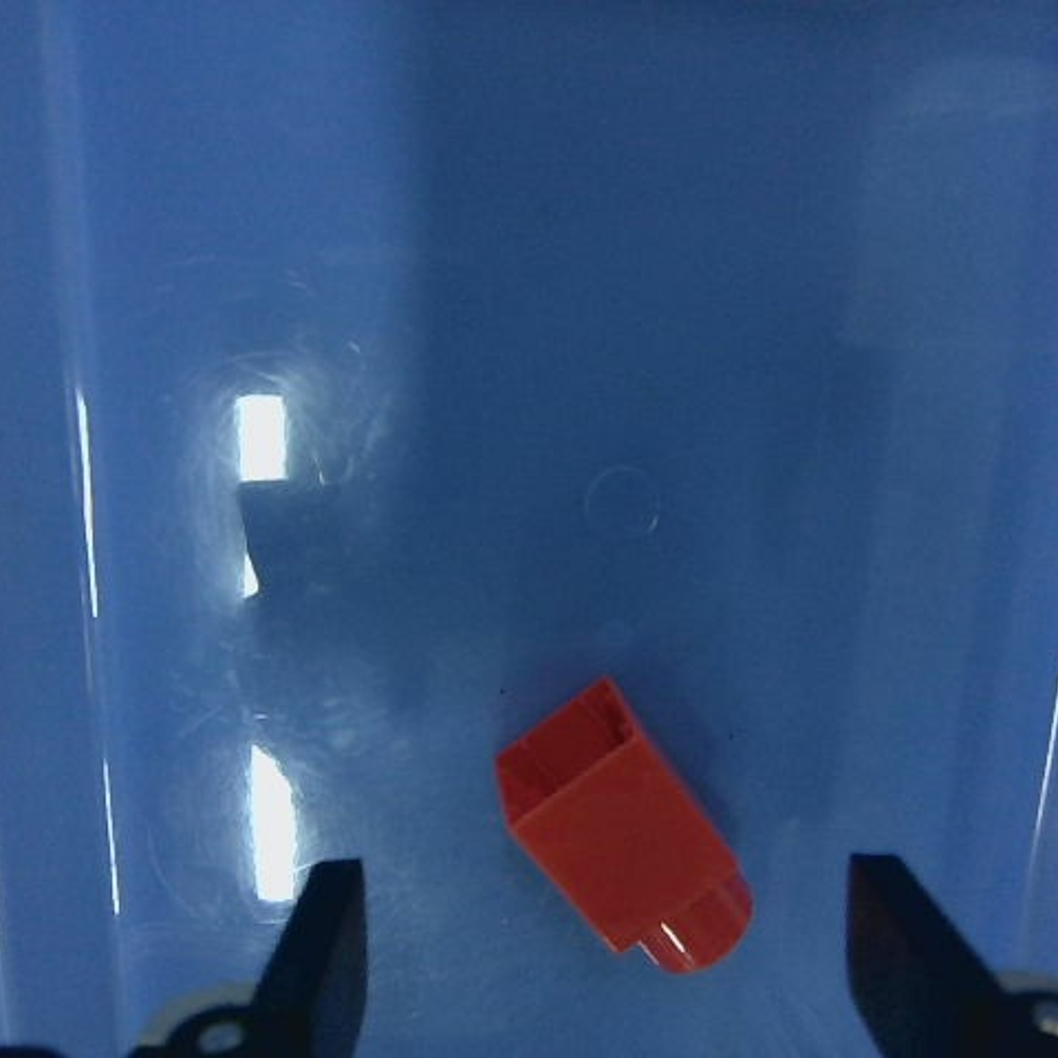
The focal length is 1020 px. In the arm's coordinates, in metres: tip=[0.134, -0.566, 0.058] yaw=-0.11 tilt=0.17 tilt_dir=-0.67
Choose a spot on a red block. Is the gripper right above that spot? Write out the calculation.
Red block: at (616, 829)
Where the gripper would land: (564, 799)
Offset right in the image ≈ 0.010 m
Offset up in the image ≈ -0.007 m
Image right, in the arm's axes = (cos(yaw), sin(yaw)) = (cos(-0.11), sin(-0.11)) = (0.994, -0.110)
Image up, in the arm's axes = (-sin(yaw), cos(yaw)) = (0.110, 0.994)
Move = offset right × image right + offset up × image up = 0.010 × (0.994, -0.110) + (-0.007) × (0.110, 0.994) = (0.009, -0.008) m
New position = tip + move = (0.134, -0.566) + (0.009, -0.008) = (0.143, -0.574) m
Distance to move = √(0.009² + (-0.008)²) = 0.012 m
Lined up (within 0.02 m)? 0.012 < 0.02, so yes
